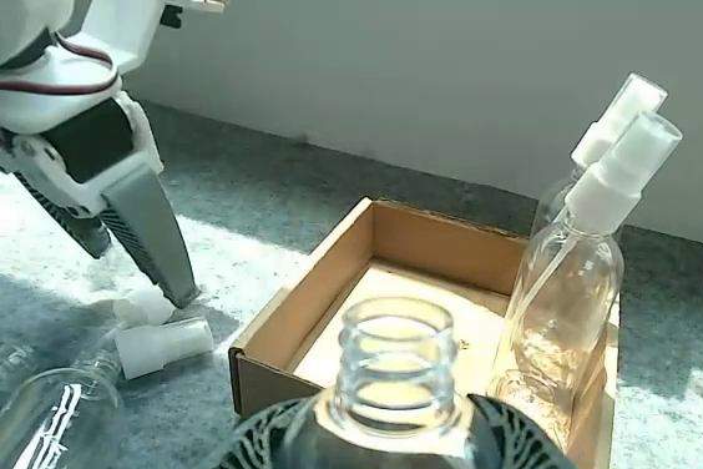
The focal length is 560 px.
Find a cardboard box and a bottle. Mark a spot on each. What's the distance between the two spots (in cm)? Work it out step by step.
Cardboard box: at (392, 248), depth ≈ 35.1 cm
Bottle: at (387, 462), depth ≈ 9.9 cm
Gap in the image plane ≈ 6.1 cm
Depth gap = 35.1 − 9.9 = 25.2 cm
Total distance = √(gap in the image plane² + depth gap²) = √(6.1² + 25.2²) = 25.9 cm
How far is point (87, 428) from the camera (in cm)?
23.9
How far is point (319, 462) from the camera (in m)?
0.100
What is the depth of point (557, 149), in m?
0.424
